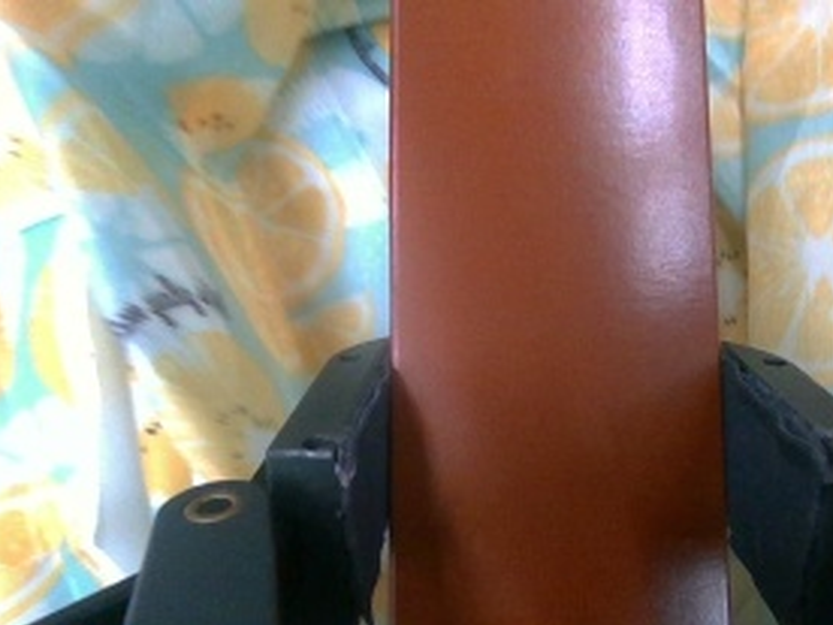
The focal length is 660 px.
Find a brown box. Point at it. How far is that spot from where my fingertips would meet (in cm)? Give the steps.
Where the fingertips would meet: at (539, 400), depth ≈ 11.2 cm
Brown box: at (553, 363), depth ≈ 9.1 cm
Ahead = object depth - fingertip depth = 9.1 - 11.2 = -2.1 cm
Right of the fingertips ≈ 0.0 cm
Down from the fingertips ≈ -0.6 cm
Total distance = √(ahead² + right² + down²) = √((-2.1)² + 0.0² + (-0.6)²) = 2.2 cm
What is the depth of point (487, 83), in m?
0.094
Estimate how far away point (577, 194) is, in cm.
9.3
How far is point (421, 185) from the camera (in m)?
0.092
